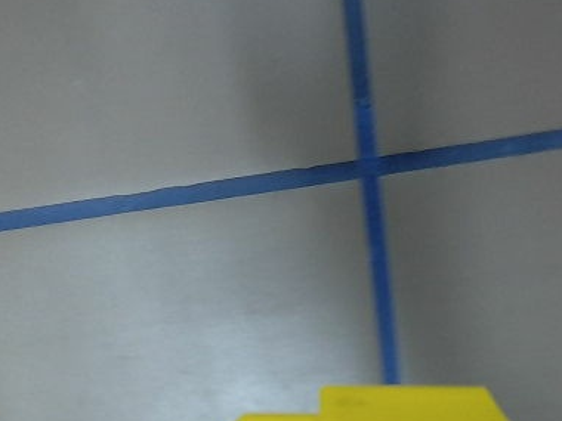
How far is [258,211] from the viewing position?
367 mm

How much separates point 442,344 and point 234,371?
117 millimetres

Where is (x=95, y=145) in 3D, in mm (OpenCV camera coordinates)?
(-96, -34, 364)

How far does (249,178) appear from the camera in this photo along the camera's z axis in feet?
1.195

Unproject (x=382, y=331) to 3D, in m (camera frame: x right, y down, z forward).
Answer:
(0.056, 0.067, 0.374)

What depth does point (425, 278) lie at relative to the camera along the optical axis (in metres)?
0.370

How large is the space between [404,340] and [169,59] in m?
0.195

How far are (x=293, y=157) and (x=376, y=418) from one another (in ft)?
0.795

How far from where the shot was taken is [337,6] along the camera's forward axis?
351mm

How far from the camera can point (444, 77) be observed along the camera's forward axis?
0.354 m

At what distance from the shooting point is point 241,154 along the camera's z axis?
1.190 ft

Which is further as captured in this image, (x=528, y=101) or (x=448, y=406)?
(x=528, y=101)

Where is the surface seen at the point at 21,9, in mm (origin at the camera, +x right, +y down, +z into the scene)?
(-129, -100, 355)

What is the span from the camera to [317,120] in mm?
359

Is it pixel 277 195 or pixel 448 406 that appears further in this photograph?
pixel 277 195

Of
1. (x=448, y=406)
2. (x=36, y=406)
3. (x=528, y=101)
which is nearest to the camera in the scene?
(x=448, y=406)

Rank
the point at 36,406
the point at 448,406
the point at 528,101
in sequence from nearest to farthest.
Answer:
1. the point at 448,406
2. the point at 528,101
3. the point at 36,406

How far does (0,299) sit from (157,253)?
90 millimetres

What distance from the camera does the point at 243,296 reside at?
1.224 ft

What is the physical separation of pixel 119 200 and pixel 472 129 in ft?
0.621

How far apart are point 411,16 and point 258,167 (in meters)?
0.109

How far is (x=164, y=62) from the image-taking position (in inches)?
14.05

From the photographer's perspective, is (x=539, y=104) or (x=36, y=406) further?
(x=36, y=406)
